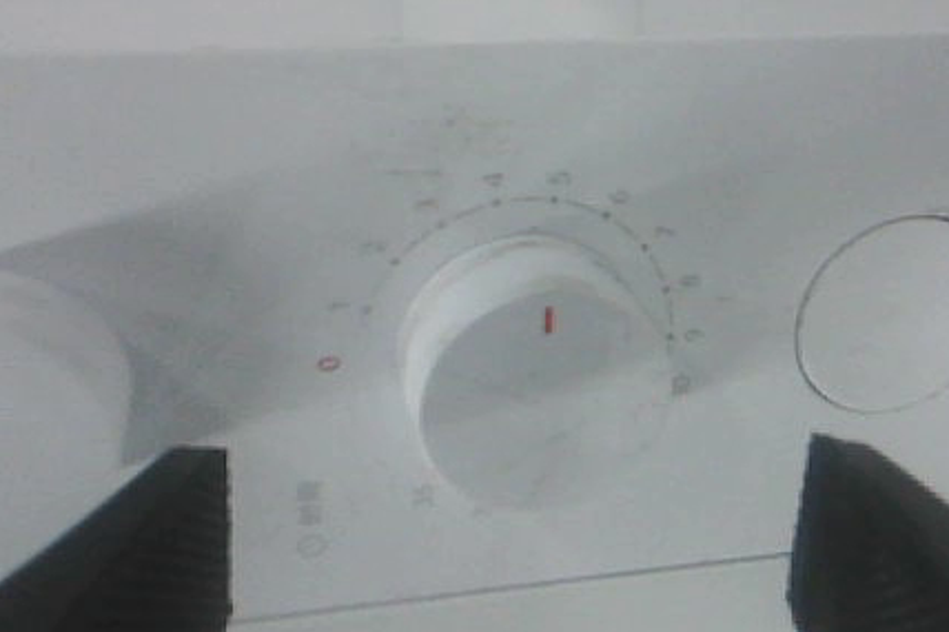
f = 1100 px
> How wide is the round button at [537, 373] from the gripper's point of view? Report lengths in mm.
34 millimetres
